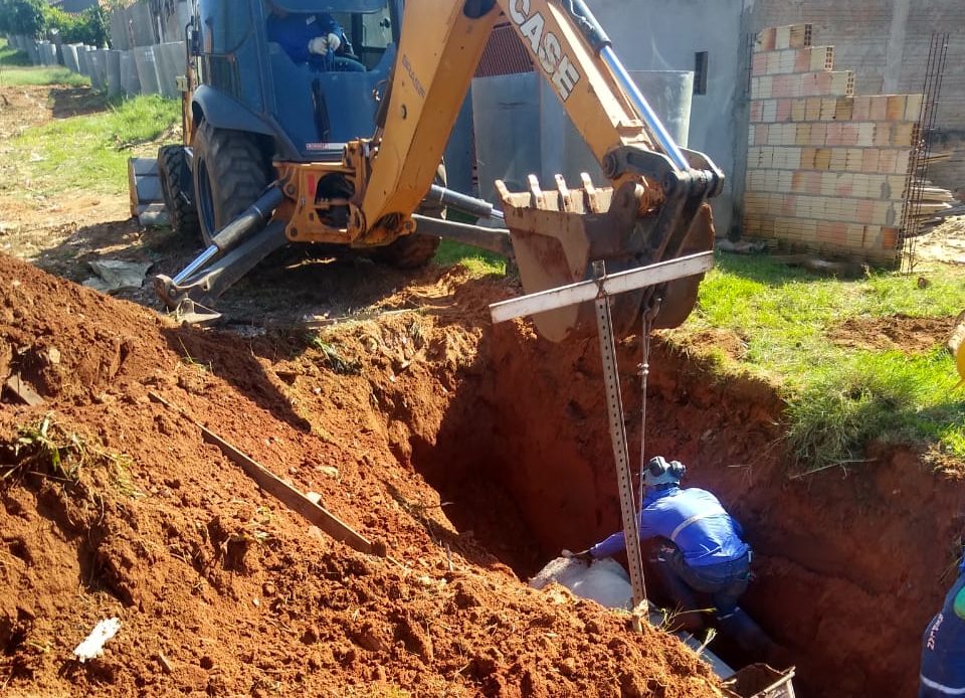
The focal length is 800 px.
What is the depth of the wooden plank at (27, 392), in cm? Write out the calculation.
Edge pixels: (7, 378), (40, 406)
True span ~ 21.2 cm
Apparent span = sqrt((40 - 7)**2 + (406 - 378)**2) = 43 px
Depth = focal length * true span / apparent span = 800 * 21.2 / 43 = 394.4 cm
